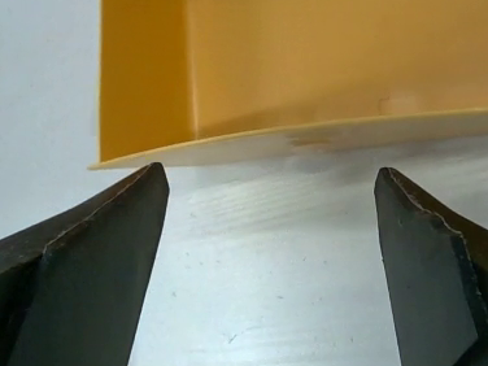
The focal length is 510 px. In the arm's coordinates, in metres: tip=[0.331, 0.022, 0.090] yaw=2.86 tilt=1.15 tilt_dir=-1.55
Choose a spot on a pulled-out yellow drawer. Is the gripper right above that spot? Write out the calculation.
Pulled-out yellow drawer: pixel (142, 25)
Where the gripper would land: (374, 190)
Offset right in the image ~ -0.101 m
Offset up in the image ~ 0.079 m
Image right, in the arm's axes = (cos(yaw), sin(yaw)) = (cos(2.86), sin(2.86)) = (-0.961, 0.278)
Image up, in the arm's axes = (-sin(yaw), cos(yaw)) = (-0.278, -0.961)
Move = offset right * image right + offset up * image up = -0.101 * (-0.961, 0.278) + 0.079 * (-0.278, -0.961) = (0.075, -0.104) m
New position = tip + move = (0.331, 0.022) + (0.075, -0.104) = (0.406, -0.082) m
Length of the move = sqrt(0.075**2 + (-0.104)**2) = 0.128 m
Lined up (within 0.02 m)? 0.128 >= 0.02, so no
